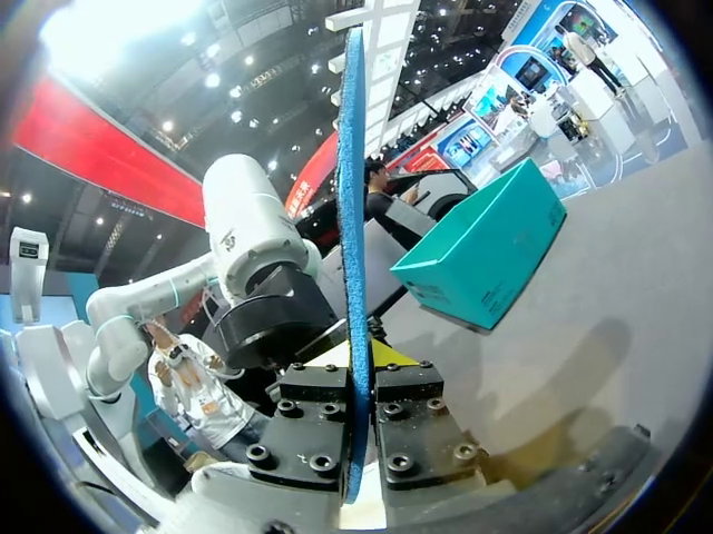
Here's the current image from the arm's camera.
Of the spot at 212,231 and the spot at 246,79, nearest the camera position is the spot at 212,231.
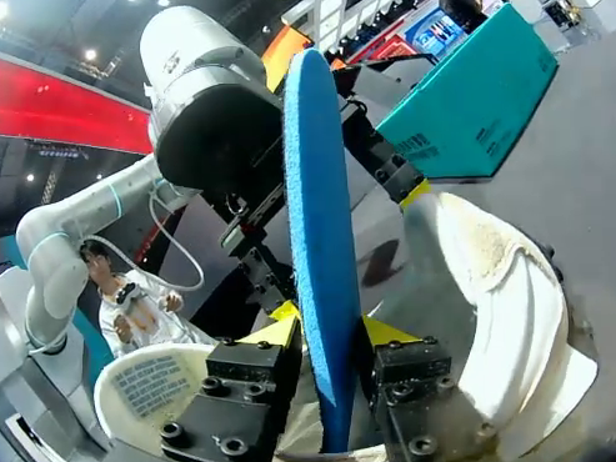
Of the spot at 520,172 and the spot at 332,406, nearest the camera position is the spot at 332,406.
